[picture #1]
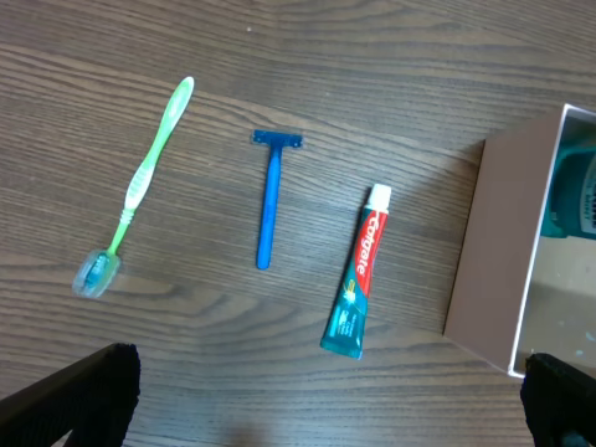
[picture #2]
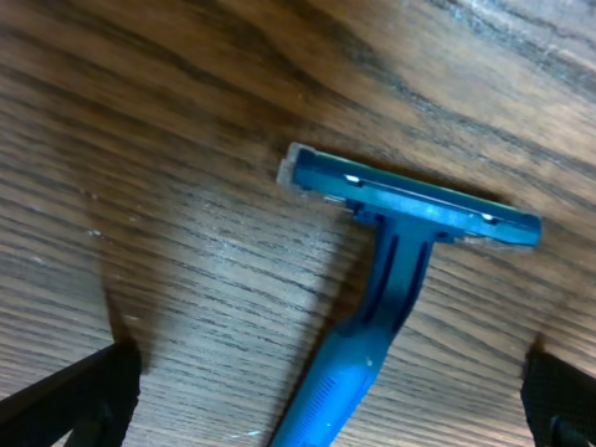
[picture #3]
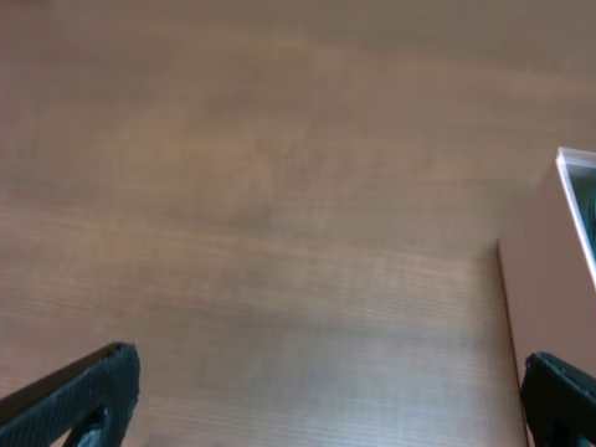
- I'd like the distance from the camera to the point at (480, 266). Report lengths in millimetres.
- 331 mm
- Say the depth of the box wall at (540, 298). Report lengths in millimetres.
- 256 mm
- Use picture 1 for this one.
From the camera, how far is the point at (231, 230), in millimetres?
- 339 mm
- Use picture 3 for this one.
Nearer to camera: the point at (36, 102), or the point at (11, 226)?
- the point at (11, 226)
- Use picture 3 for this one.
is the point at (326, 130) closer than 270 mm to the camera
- no
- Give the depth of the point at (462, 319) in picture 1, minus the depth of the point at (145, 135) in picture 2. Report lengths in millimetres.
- 250 mm
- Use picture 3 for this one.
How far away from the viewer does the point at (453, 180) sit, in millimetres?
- 397 mm
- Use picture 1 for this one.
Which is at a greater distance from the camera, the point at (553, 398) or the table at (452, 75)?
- the table at (452, 75)
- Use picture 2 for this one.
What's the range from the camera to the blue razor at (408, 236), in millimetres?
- 63 mm
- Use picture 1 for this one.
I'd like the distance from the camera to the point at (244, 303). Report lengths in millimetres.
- 337 mm
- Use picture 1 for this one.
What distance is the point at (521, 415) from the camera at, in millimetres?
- 351 mm
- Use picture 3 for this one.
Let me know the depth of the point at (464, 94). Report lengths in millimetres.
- 502 mm
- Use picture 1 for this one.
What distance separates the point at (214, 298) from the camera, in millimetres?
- 335 mm
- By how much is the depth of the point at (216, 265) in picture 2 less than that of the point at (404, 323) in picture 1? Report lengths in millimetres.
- 263 mm
